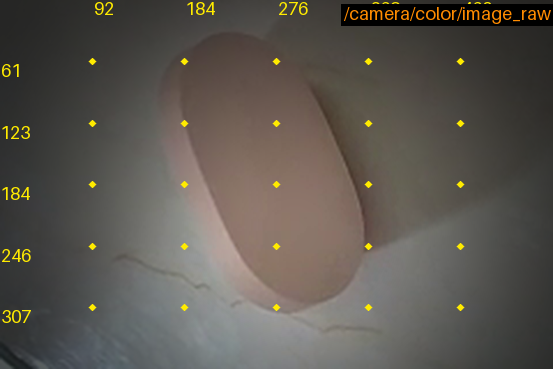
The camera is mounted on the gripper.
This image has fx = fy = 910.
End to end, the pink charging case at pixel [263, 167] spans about 6 centimeters.
